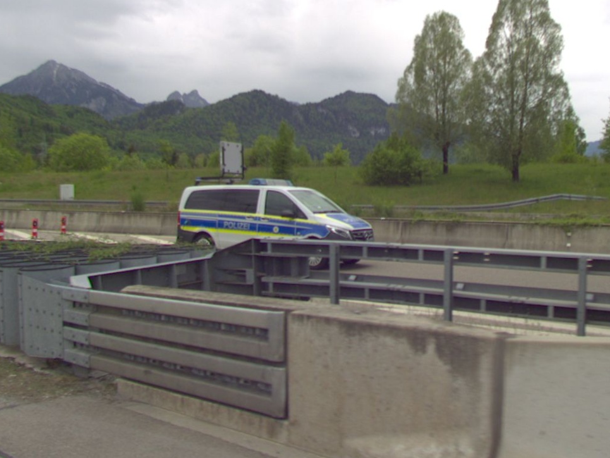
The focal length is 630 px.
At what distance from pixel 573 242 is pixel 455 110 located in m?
32.3

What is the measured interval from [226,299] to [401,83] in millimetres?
47154

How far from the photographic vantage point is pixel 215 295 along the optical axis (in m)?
8.02

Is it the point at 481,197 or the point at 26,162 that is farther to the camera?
the point at 26,162

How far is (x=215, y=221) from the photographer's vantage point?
1557 cm

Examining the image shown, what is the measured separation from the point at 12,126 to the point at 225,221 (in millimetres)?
76735

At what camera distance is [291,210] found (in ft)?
47.4

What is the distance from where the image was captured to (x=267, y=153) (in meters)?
56.7

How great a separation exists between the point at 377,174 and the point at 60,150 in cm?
4682

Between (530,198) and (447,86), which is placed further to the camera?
(447,86)

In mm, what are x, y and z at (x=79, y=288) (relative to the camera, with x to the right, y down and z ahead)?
(-1959, 503, 5734)

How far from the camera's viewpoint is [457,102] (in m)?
45.3

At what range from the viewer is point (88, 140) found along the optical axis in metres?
81.8

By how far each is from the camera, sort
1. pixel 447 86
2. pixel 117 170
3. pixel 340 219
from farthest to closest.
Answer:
pixel 117 170, pixel 447 86, pixel 340 219

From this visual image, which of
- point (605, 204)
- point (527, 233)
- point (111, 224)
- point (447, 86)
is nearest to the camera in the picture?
point (527, 233)

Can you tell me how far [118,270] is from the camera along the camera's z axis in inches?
276

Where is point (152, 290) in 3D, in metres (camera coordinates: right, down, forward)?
(-1.69, 0.67, 7.29)

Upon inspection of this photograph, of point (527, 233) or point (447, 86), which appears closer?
point (527, 233)

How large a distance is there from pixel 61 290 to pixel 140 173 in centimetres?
7136

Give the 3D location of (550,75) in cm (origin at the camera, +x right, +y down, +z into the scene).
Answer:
(1697, -1026, 4181)

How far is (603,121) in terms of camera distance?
54712 millimetres

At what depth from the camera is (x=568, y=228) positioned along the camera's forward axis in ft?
58.9

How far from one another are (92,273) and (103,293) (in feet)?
0.77
